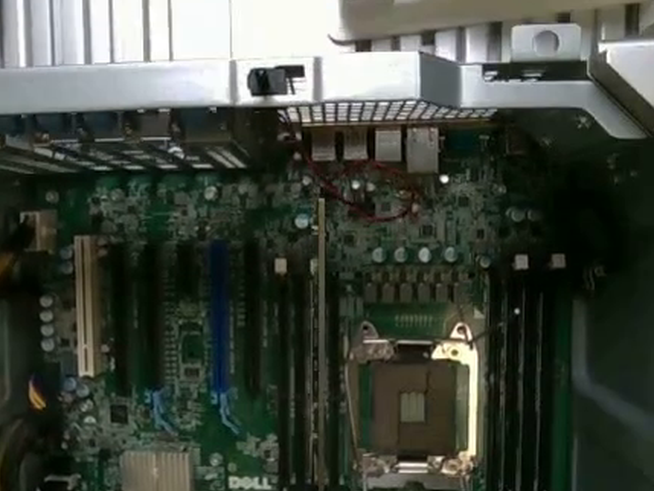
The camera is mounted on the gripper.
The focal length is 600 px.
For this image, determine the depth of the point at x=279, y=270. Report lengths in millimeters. about 349 millimeters
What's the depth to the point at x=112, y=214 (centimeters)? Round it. about 37 centimeters
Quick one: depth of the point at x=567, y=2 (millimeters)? about 376 millimeters
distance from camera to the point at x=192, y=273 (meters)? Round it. about 0.37 meters
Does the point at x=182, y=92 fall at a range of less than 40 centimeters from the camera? yes
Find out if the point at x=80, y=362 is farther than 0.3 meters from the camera yes
